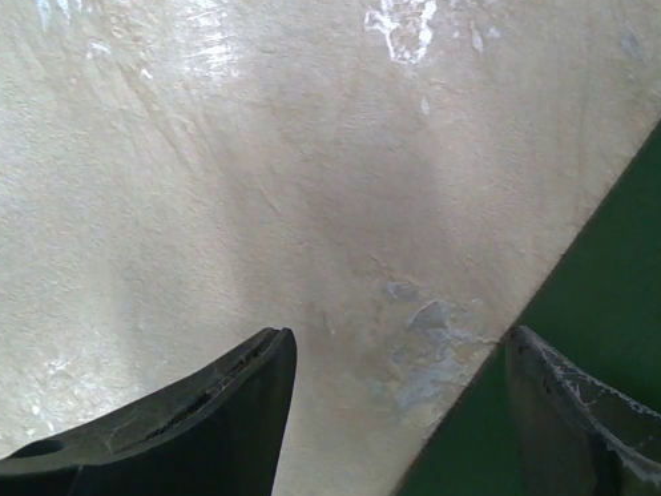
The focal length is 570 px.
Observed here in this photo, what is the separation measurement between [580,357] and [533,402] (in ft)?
0.183

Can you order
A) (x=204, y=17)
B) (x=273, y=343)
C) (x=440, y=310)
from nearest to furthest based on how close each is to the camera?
(x=273, y=343) < (x=204, y=17) < (x=440, y=310)

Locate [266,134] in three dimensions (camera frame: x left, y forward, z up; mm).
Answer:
(17, 165, 32)

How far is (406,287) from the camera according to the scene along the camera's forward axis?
179 millimetres

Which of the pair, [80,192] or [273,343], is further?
[80,192]

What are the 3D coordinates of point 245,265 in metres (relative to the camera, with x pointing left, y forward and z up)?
(0.024, 0.172, -0.005)

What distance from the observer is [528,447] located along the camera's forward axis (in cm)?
11.3

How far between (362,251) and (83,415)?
0.303 feet

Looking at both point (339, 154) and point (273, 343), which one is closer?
point (273, 343)

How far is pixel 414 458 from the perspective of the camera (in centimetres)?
19.3

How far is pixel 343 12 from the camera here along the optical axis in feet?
0.522

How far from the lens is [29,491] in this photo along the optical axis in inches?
2.12

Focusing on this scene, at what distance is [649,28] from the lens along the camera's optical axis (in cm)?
16.8

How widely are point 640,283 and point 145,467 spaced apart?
13.1cm

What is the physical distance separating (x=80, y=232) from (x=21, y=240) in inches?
0.55

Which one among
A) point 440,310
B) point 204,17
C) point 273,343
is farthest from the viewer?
point 440,310

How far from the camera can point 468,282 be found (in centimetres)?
18.1

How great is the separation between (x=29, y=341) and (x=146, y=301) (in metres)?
0.032

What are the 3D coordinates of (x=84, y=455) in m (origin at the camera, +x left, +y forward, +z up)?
(0.029, 0.074, -0.025)

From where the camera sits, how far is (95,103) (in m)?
0.159

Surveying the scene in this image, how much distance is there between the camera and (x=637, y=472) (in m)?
0.056

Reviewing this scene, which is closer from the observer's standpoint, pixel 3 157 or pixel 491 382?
pixel 3 157
